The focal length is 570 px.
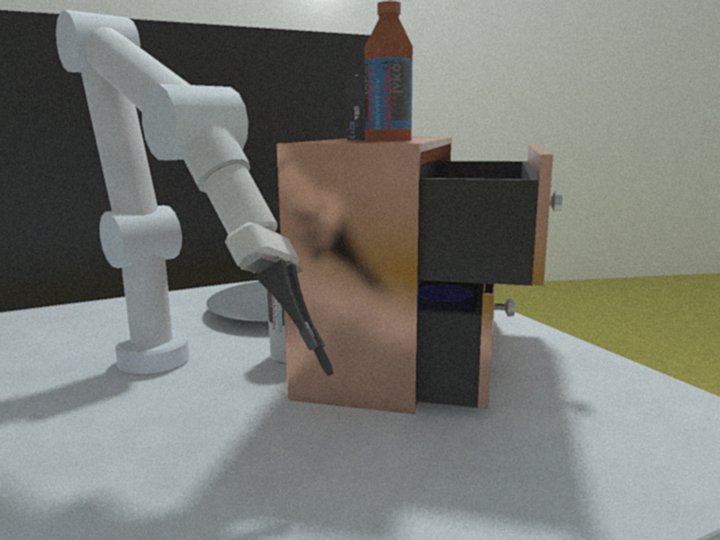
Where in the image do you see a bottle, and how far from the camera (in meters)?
[389,77], 0.700 meters

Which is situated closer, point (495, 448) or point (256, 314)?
point (495, 448)

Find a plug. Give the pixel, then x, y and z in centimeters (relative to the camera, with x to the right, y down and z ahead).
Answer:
(321, 355), at (-3.6, 8.1, 53.6)

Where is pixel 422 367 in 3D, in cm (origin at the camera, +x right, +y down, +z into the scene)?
(7.4, 11.5, 66.9)

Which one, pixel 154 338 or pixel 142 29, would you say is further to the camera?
pixel 142 29

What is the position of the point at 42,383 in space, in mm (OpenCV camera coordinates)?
(-425, 153, 760)

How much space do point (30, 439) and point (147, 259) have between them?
25.7cm

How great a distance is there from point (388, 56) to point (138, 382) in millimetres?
534

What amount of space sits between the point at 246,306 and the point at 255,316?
65mm

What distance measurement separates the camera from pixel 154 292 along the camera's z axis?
77.9 centimetres

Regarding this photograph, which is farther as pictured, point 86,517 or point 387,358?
point 387,358

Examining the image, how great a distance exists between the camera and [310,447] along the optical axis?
60.2cm

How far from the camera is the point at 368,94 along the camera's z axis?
71.9 cm

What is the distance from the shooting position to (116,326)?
0.981 m

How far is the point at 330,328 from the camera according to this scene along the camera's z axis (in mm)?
669

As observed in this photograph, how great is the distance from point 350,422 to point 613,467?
278mm

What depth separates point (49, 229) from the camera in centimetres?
120.1

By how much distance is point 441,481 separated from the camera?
54.2 centimetres

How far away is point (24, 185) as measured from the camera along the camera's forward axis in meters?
1.165
